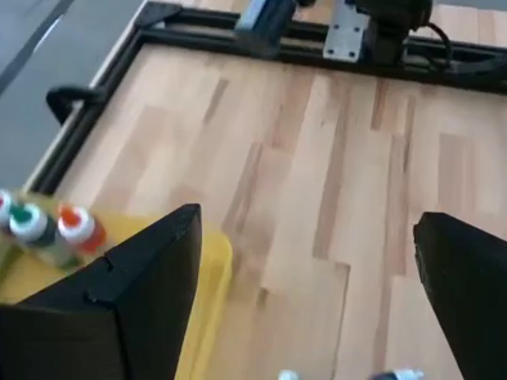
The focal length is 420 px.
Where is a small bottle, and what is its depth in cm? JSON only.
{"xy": [81, 229], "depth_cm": 37.1}
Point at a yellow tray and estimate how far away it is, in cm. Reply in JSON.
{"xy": [23, 276], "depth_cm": 44.5}
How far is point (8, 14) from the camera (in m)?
2.087
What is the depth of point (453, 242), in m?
0.087
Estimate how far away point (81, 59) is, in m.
1.878
